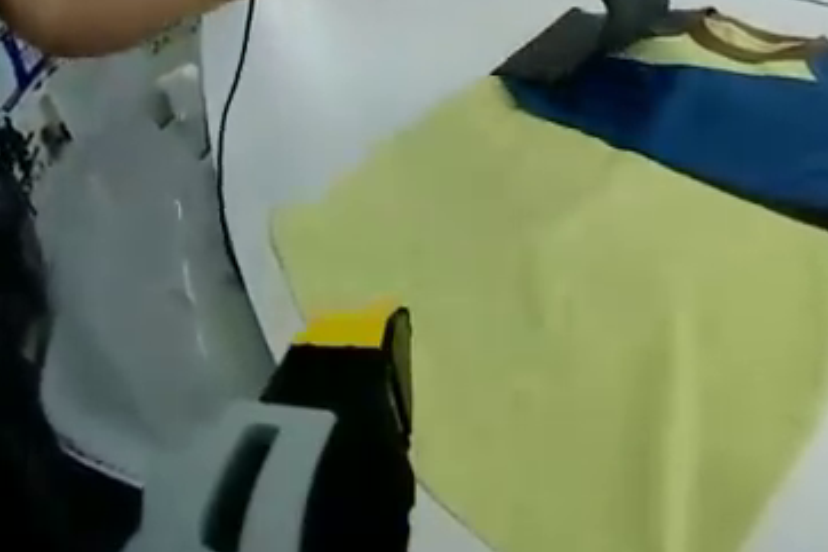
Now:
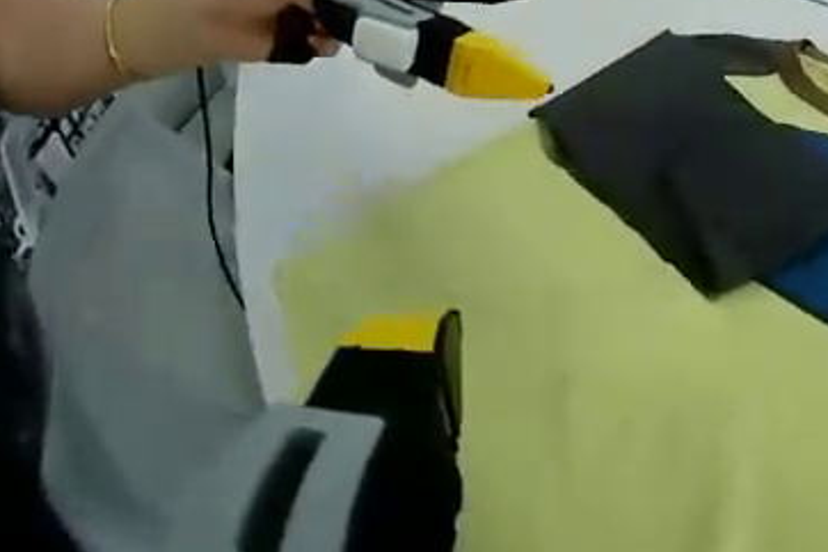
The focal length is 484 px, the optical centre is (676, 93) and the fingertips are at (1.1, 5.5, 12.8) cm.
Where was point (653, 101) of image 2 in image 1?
[586, 55]
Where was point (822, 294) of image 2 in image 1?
[735, 178]
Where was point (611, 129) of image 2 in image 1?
[555, 77]
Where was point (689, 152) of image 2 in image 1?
[618, 89]
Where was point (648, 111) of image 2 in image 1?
[583, 61]
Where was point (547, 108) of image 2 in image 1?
[503, 68]
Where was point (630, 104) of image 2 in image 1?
[568, 58]
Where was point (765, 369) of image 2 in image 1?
[694, 233]
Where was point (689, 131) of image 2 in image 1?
[618, 74]
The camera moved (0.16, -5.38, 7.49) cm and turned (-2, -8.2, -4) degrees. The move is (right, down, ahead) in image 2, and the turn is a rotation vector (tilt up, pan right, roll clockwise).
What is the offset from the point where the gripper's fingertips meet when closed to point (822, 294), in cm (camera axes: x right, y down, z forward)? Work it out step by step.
Match in image 1: (735, 178)
Lens distortion: too large to triangulate
Depth ≈ 21.9 cm
Right of the camera ≈ 7.3 cm
Down from the camera ≈ 10.0 cm
From the fingertips = (right, down, depth) - fingertips = (7.3, 10.0, 21.9) - (1.1, 5.5, 12.8) = (6.2, 4.5, 9.1) cm
Between the fingers? no
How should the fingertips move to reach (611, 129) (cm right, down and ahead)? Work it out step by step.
Match in image 1: (555, 77)
Lens distortion: small
Corrected for the turn = (555, 77) rotated by (2, 8.2, 4) degrees = (628, 55)
Disparity in y = 55 - 129 = -74 px
Pixels from centre = 55 - 93 = -38 px
Depth = (focal length × move down - pixels from centre × move ahead) / disparity = (484 × (-5.38) - (-38) × 7.49) / (-74) = (-2603.92 - (-284.62)) / (-74) = -2319.3 / (-74) = 31.3 cm
Right of the camera = (x - centre x) × depth / focal length = (611 - 676) × 31.3 / 484 = -4.2 cm
Down from the camera = (y - centre y) × depth / focal length = (129 - 93) × 31.3 / 484 = 2.3 cm
From the fingertips = (right, down, depth) - fingertips = (-4.2, 2.3, 31.3) - (1.1, 5.5, 12.8) = (-5.3, -3.2, 18.5) cm
Between the fingers? no
